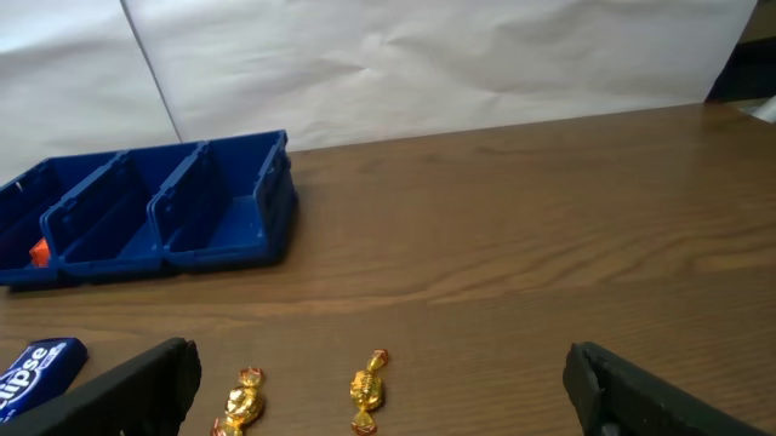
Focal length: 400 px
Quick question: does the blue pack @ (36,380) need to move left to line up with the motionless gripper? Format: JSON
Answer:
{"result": false}
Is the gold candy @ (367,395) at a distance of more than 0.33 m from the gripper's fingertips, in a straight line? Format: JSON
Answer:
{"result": false}
